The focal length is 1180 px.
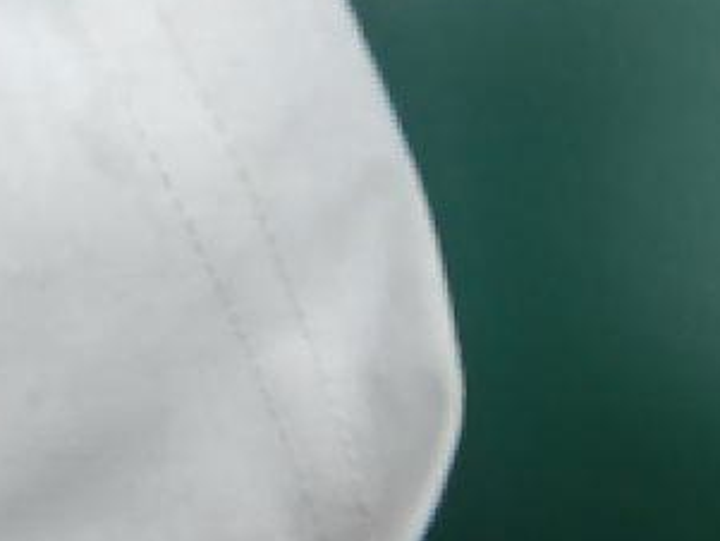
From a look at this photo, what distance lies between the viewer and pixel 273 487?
0.122 metres

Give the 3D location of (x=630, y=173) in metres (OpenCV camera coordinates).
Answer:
(0.026, -0.009, 0.116)

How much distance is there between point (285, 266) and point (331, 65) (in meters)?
0.020

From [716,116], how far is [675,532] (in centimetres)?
4.2

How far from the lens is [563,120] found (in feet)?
0.379

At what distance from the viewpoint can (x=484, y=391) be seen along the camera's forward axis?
0.121 metres

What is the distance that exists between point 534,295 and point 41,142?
5.2 cm

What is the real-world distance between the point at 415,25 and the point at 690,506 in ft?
0.184

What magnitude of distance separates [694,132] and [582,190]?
0.038 ft

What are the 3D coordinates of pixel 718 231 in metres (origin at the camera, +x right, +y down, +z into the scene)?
(0.035, -0.004, 0.116)

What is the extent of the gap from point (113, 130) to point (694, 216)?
0.058m

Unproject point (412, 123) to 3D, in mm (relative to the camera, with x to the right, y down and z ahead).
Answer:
(5, -14, 118)

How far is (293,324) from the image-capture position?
0.120 meters

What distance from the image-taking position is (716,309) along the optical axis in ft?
0.385

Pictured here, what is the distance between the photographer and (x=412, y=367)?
0.118 meters

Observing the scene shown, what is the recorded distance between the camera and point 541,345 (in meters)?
0.120

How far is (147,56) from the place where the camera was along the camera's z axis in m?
0.120

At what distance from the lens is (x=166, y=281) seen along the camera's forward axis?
12.1cm
